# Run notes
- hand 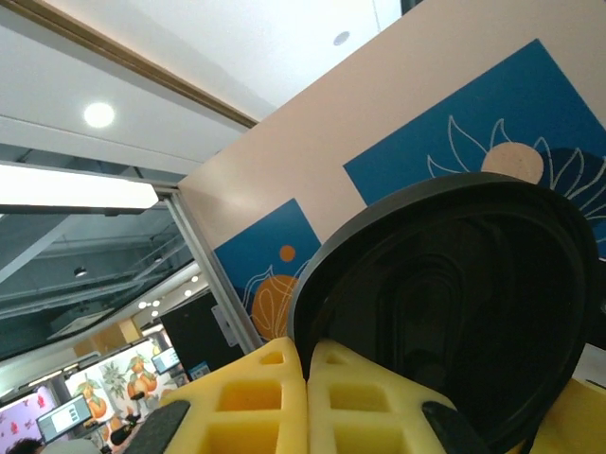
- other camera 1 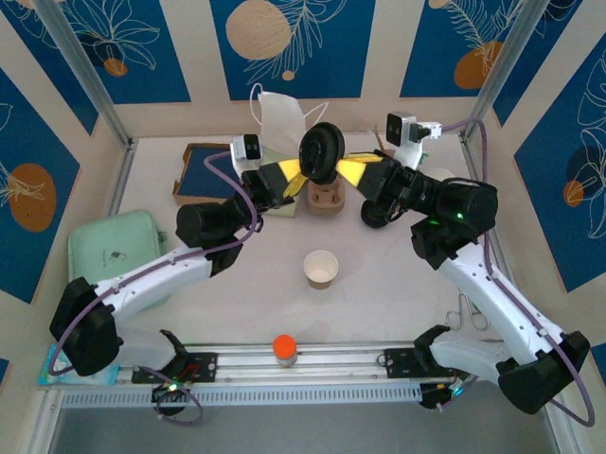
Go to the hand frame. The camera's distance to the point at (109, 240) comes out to 5.05 m.
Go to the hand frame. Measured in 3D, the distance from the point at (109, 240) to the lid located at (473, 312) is 5.62 m.
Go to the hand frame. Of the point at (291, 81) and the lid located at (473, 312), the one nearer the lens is the lid located at (473, 312).
